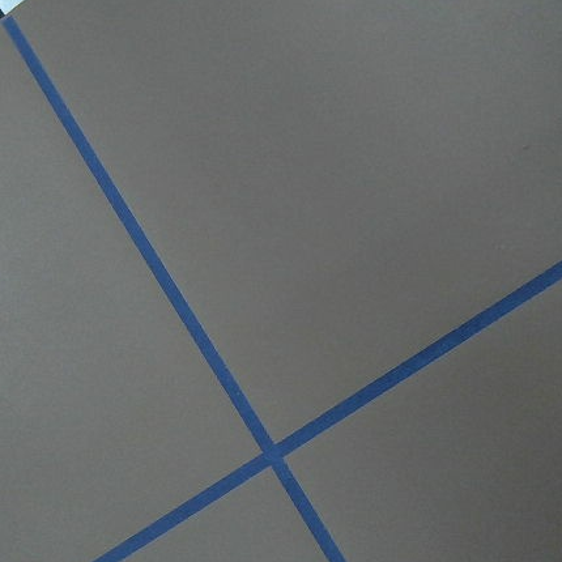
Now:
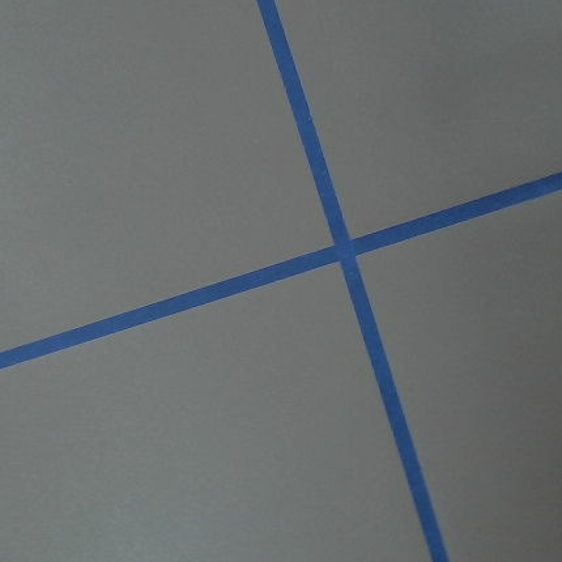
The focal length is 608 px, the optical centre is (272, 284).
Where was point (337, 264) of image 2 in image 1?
[270, 468]
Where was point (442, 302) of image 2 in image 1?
[368, 480]
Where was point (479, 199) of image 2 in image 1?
[372, 383]
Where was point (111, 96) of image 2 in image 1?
[57, 373]
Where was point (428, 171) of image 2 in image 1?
[323, 370]
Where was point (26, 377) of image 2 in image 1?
out of view
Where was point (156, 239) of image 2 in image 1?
[116, 484]
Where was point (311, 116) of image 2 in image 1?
[217, 350]
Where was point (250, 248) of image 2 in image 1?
[194, 472]
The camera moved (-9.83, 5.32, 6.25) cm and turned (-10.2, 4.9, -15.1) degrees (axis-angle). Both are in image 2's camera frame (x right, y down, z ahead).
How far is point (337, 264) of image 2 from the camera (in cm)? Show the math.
Match in image 1: (270, 468)
Lens distortion: small
Without the rotation = (270, 468) rotated by (10.2, -4.9, 15.1) degrees = (187, 343)
Disparity in x = 187 − 337 = -150 px
Pixels from centre = 187 − 272 = -85 px
Depth = (focal length × move right − pixels from centre × move ahead) / disparity = (608 × (-9.83) − (-85) × 6.25) / (-150) = (-5976.64 − (-531.25)) / (-150) = -5445.39 / (-150) = 36.3 cm
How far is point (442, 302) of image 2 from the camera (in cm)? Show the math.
Match in image 1: (368, 480)
Lens distortion: small
Without the rotation = (368, 480) rotated by (10.2, -4.9, 15.1) degrees = (275, 377)
Disparity in x = 275 − 442 = -167 px
Pixels from centre = 275 − 272 = 3 px
Depth = (focal length × move right − pixels from centre × move ahead) / disparity = (608 × (-9.83) − 3 × 6.25) / (-167) = (-5976.64 − 18.75) / (-167) = -5995.39 / (-167) = 35.9 cm
